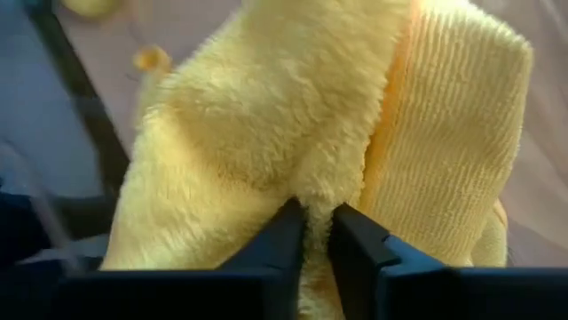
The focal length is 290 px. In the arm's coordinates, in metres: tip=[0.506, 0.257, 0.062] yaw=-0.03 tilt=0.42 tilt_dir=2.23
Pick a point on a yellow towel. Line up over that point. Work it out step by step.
Yellow towel: pixel (293, 116)
Going straight down, the gripper lands at: (317, 210)
Gap right in the picture ≈ -0.005 m
Gap up in the picture ≈ 0.034 m
Picture right, in the arm's axes = (cos(yaw), sin(yaw)) = (cos(-0.03), sin(-0.03)) = (1.000, -0.030)
Picture up, in the arm's axes = (-sin(yaw), cos(yaw)) = (0.030, 1.000)
Move = gap right * picture right + gap up * picture up = -0.005 * (1.000, -0.030) + 0.034 * (0.030, 1.000) = (-0.004, 0.034) m
Goal = tip + move = (0.506, 0.257) + (-0.004, 0.034) = (0.502, 0.291) m
Distance to move = sqrt((-0.004)^2 + 0.034^2) = 0.034 m
Lined up before moving (within 0.02 m)? 0.034 >= 0.02, so no
